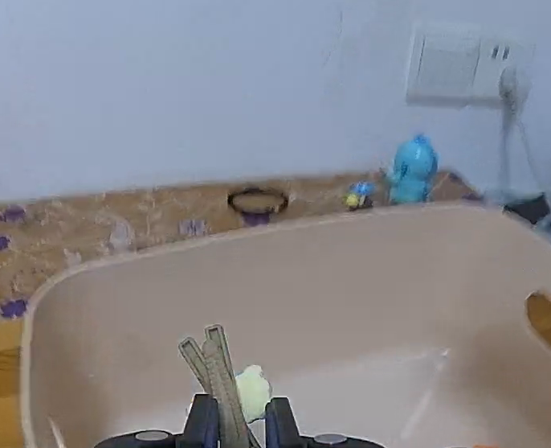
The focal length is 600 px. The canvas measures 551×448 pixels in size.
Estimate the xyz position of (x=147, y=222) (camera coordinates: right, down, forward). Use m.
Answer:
(-0.120, -0.002, 0.554)

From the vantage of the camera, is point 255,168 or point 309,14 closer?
point 309,14

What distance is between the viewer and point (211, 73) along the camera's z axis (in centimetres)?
57.5

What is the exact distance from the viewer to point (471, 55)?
2.116 feet

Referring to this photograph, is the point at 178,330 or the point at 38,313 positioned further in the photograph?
the point at 178,330

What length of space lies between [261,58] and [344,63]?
0.299 feet

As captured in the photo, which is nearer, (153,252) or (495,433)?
(153,252)

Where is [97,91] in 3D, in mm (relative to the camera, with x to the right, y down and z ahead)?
(-168, -129, 548)

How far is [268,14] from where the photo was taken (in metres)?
0.562

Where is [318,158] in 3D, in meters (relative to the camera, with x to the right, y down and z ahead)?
(0.048, -0.072, 0.661)

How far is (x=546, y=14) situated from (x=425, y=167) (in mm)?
273

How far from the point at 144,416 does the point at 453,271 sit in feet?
0.716

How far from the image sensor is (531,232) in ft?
1.140

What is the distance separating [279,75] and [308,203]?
13.3 cm

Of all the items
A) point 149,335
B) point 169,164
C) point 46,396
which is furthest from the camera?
point 169,164

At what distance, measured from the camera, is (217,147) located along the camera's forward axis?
61.7 cm

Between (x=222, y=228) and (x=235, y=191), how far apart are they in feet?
0.252

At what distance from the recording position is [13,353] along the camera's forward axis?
39.0 cm

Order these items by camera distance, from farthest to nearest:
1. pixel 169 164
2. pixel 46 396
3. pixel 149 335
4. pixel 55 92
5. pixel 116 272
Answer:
pixel 169 164 → pixel 55 92 → pixel 149 335 → pixel 116 272 → pixel 46 396

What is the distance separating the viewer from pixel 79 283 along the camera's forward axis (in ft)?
0.930

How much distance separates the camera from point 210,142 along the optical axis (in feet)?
2.008

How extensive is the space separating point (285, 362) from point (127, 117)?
31.6 centimetres

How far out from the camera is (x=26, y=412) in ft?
0.658
